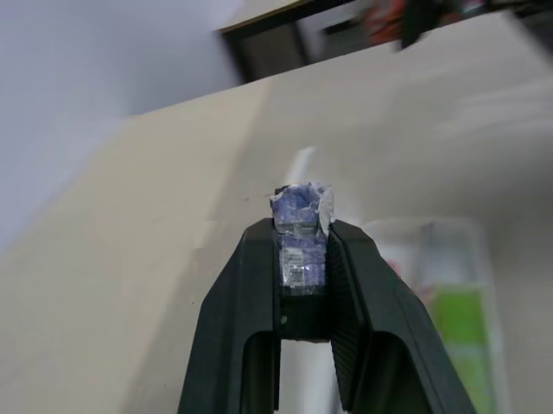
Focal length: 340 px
Relative to the camera, pixel (285, 266) sits at a depth of eight centimetres.
Relative to the camera, pixel (197, 255) sits at a depth of thirty-nine centimetres.
Relative to the camera, pixel (256, 235) sits at a depth of eight centimetres.
Relative to the camera, pixel (287, 320) sits at a depth of eight centimetres.
